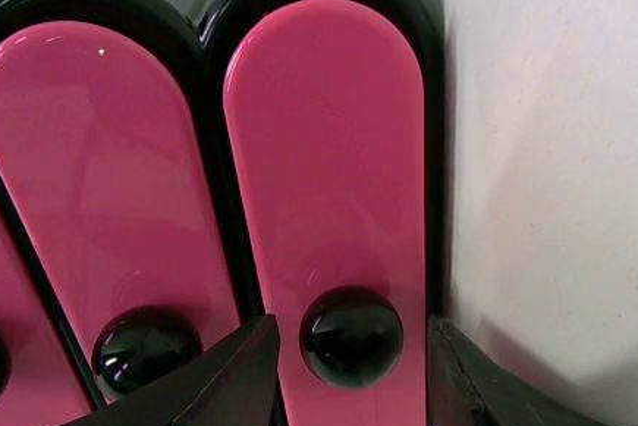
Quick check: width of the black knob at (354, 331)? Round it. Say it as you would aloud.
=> Three centimetres.
